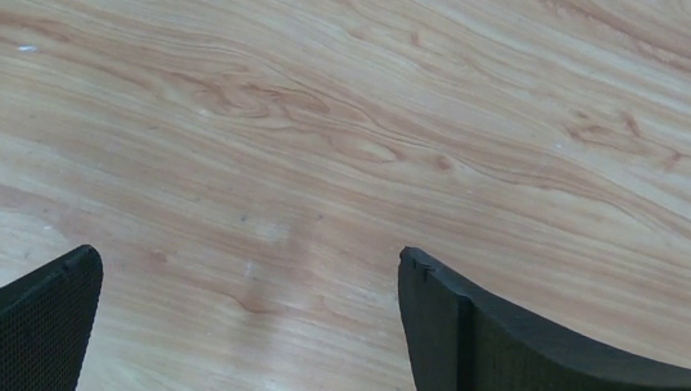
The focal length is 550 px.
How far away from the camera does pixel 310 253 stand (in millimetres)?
327

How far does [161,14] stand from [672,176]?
1.162 ft

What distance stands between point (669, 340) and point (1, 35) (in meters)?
0.46

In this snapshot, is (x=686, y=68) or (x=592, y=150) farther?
(x=686, y=68)

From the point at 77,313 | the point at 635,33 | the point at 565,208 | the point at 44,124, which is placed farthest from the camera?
the point at 635,33

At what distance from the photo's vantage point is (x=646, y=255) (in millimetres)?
391

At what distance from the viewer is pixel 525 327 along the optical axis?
0.10m

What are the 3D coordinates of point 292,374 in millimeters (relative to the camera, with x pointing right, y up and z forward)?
(-31, -103, 315)

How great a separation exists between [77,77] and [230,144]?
3.81 inches

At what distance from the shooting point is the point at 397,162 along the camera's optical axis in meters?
0.35

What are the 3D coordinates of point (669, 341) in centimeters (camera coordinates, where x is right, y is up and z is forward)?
(20.7, -9.5, 38.7)

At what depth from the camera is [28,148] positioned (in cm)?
28.9

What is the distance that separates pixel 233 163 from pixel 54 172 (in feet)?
0.33

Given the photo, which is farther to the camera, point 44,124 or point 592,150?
point 592,150

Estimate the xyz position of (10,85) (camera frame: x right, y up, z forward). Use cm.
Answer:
(-19.0, 6.3, 29.1)

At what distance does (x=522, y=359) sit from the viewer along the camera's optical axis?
0.265 feet

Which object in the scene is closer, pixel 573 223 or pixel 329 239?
pixel 329 239

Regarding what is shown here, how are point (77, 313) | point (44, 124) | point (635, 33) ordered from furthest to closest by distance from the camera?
point (635, 33) > point (44, 124) > point (77, 313)

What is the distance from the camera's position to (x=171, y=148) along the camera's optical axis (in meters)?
0.31

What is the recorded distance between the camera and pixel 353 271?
333 mm

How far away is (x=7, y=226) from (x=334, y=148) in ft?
0.63

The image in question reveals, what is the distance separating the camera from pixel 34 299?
9.9cm
